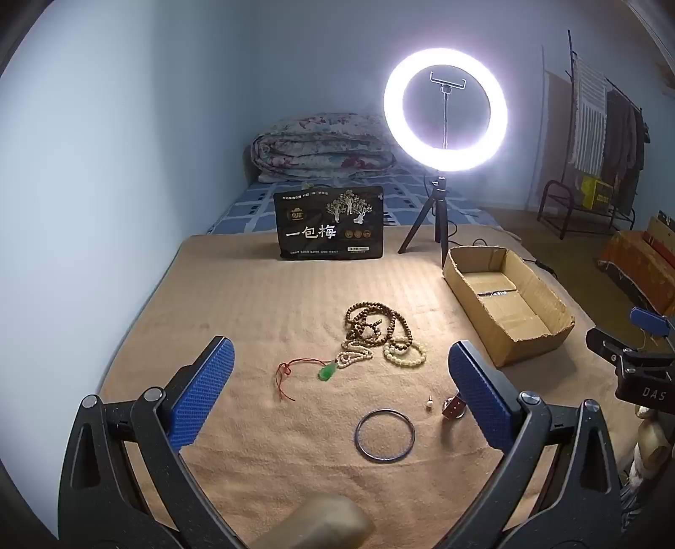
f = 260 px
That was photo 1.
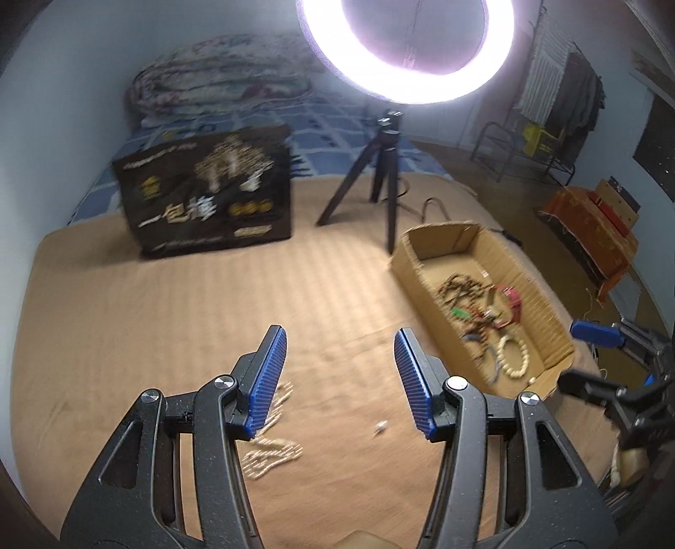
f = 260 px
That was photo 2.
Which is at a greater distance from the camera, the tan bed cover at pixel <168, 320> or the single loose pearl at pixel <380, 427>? The tan bed cover.
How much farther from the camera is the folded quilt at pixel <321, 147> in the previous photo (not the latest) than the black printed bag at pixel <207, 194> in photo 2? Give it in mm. 853mm.
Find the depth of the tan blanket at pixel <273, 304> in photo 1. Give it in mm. Approx. 460mm.
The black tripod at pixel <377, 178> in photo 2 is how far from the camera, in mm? Approx. 412mm.
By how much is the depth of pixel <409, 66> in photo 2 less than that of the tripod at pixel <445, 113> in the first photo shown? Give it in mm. 194mm.
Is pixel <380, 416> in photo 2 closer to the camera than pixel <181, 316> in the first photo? Yes.
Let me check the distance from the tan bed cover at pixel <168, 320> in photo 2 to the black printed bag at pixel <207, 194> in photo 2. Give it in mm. Approx. 163mm.
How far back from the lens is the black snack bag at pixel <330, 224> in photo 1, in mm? Approx. 568mm.
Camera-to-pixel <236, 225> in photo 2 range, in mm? Approx. 328mm.
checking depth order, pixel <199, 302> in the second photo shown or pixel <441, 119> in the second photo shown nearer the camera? Pixel <199, 302> in the second photo shown.
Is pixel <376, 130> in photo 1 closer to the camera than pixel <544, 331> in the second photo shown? No.
